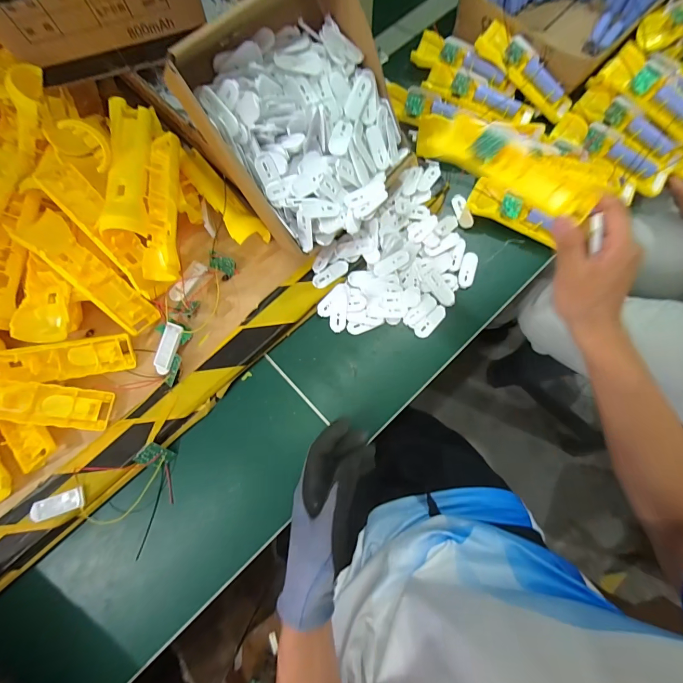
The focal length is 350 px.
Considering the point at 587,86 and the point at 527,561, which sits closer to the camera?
the point at 527,561

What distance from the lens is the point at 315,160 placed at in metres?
0.37

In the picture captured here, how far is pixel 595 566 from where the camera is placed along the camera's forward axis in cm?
100.0

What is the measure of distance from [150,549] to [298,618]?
18.5 cm

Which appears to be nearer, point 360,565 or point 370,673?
point 370,673

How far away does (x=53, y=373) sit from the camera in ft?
1.23

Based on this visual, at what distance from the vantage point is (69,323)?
0.38 metres

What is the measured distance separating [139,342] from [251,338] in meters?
0.14

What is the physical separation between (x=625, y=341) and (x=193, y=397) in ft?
1.49

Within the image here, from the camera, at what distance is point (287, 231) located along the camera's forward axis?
15.25 inches

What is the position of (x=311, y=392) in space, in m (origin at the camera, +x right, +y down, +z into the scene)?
(-0.036, 0.061, 0.418)

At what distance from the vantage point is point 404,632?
35.2 centimetres

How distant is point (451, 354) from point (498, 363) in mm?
787

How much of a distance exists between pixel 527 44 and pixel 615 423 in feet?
1.70

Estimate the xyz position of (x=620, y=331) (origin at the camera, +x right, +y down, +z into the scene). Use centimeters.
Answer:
(27.0, -1.0, 33.8)

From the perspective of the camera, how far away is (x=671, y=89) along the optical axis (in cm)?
46.6

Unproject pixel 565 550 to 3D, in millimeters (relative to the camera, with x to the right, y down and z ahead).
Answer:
(666, 621, 1037)

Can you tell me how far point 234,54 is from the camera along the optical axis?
347mm

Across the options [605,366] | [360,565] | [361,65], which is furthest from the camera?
[360,565]

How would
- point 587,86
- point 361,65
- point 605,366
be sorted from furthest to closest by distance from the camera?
1. point 587,86
2. point 361,65
3. point 605,366

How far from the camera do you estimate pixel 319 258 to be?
1.450 feet

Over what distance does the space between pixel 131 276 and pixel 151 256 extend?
3.2 centimetres

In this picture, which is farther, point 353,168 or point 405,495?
point 405,495
